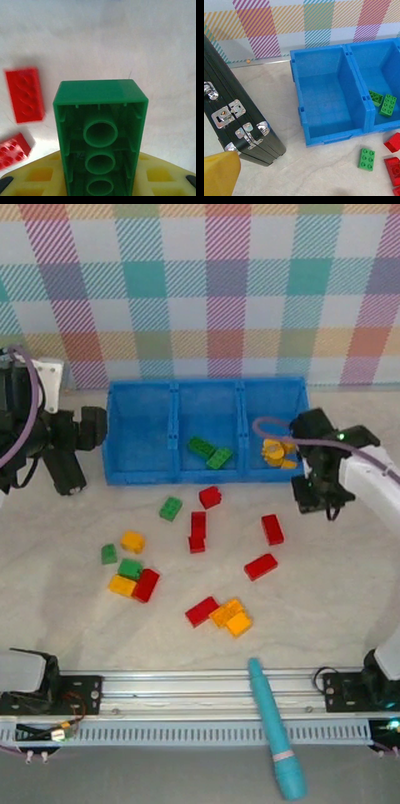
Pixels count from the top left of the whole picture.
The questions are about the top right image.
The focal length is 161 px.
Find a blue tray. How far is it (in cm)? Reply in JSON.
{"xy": [335, 138], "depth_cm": 38.0}
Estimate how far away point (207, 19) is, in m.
0.410
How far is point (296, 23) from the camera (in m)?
0.473
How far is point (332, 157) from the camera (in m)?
0.408
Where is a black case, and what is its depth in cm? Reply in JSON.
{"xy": [227, 102], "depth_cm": 23.1}
